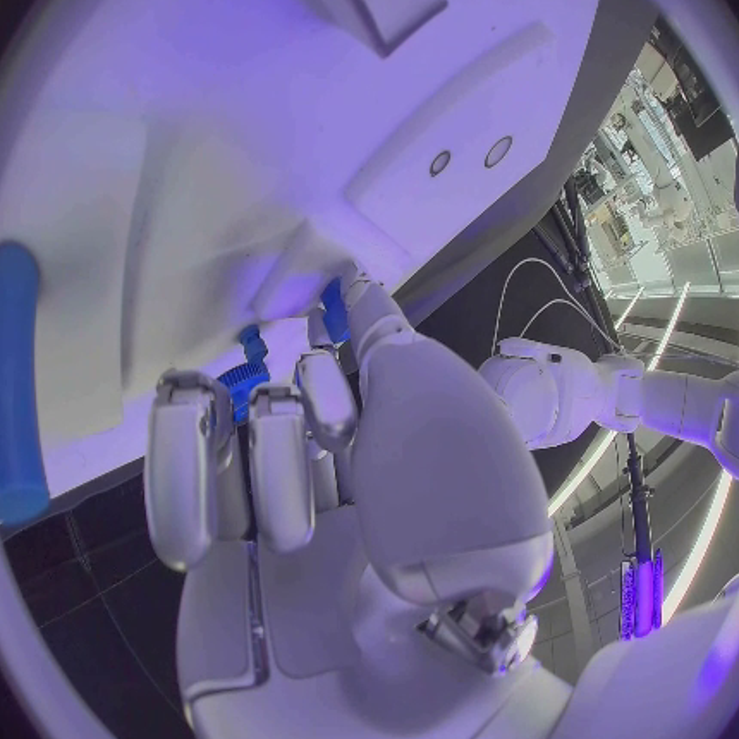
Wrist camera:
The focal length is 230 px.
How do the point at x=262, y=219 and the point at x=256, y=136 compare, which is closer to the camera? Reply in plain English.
That would be the point at x=256, y=136.
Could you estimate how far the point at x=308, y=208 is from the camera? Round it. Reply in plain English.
The depth is 8 cm.
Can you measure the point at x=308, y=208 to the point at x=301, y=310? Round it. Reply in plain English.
My estimate is 6 cm.
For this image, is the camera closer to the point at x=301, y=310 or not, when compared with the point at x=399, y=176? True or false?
false
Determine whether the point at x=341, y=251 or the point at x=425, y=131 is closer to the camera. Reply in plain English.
The point at x=425, y=131 is closest.
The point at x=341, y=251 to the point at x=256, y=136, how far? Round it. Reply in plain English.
Just about 7 cm.
